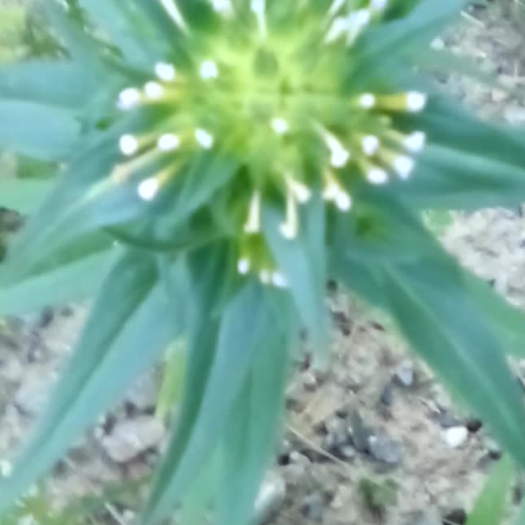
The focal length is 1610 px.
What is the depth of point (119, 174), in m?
0.322
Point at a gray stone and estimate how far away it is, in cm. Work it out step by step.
Location: (132, 438)
Endpoints: (105, 450), (163, 425)
Size in pixels = √((163 − 105)² + (450 − 425)²) = 63 px
True size ≈ 2.0 cm
Depth = focal length × true size / size in pixels = 1610 × 2.0 / 63 = 51.1 cm
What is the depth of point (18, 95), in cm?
35.0
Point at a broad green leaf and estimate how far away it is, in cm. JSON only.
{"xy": [249, 450], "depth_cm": 36.6}
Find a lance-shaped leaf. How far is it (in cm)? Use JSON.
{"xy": [96, 368], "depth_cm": 35.9}
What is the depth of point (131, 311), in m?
0.361
